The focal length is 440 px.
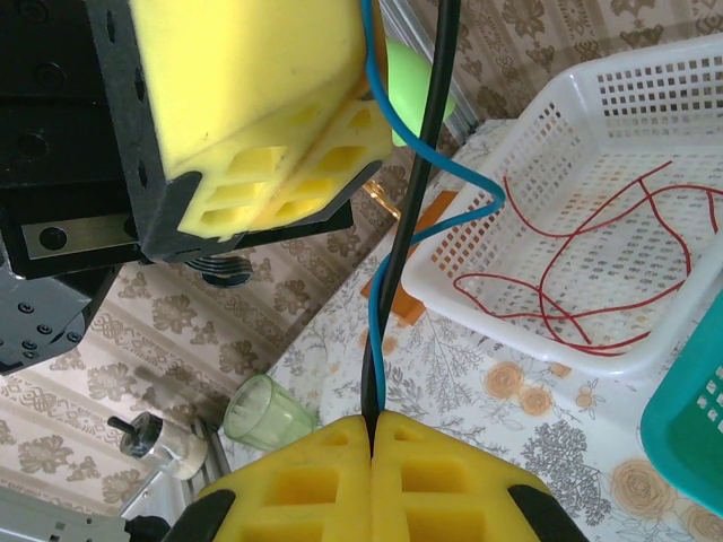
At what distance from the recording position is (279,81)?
0.07 meters

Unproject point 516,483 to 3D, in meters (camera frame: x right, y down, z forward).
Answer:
(0.022, 0.031, 0.063)

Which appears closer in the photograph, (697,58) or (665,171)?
(697,58)

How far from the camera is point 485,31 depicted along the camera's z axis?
0.65 meters

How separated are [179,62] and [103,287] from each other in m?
0.17

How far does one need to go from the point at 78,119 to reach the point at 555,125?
533 mm

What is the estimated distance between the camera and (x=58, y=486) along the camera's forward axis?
2.242ft

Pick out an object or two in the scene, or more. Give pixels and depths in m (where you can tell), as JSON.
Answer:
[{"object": "black cable", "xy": [420, 182]}, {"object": "white basket", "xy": [678, 102], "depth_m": 0.454}, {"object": "blue cable", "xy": [495, 201]}]

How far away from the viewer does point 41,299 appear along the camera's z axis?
7.32 inches

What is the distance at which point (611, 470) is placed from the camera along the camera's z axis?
1.096 ft

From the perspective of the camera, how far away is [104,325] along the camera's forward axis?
2.154 ft

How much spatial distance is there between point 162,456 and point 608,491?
0.58m

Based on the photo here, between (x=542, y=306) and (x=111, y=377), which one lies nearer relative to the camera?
(x=542, y=306)

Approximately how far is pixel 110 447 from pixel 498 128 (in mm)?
829

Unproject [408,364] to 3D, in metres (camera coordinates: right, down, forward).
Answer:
(0.053, 0.113, 0.535)

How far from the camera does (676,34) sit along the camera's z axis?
46.5cm

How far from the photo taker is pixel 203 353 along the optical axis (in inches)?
29.18
